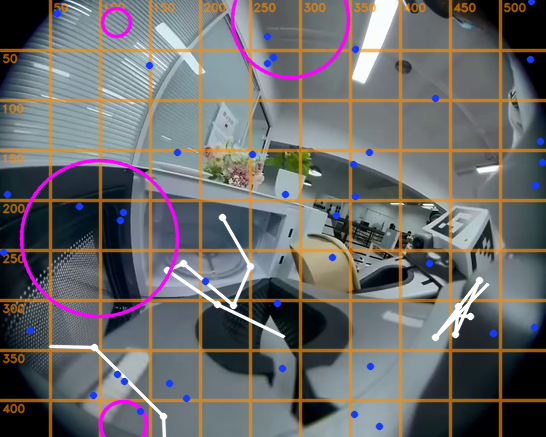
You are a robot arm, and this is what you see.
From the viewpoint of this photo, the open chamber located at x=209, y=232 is 16.7 inches away.
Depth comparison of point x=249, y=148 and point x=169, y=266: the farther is point x=249, y=148.
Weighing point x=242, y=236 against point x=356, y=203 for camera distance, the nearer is point x=242, y=236.
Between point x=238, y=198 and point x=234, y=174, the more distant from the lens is point x=234, y=174.
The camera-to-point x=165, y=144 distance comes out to 22.9 inches.
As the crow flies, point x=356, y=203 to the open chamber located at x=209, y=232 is 160.0 inches.
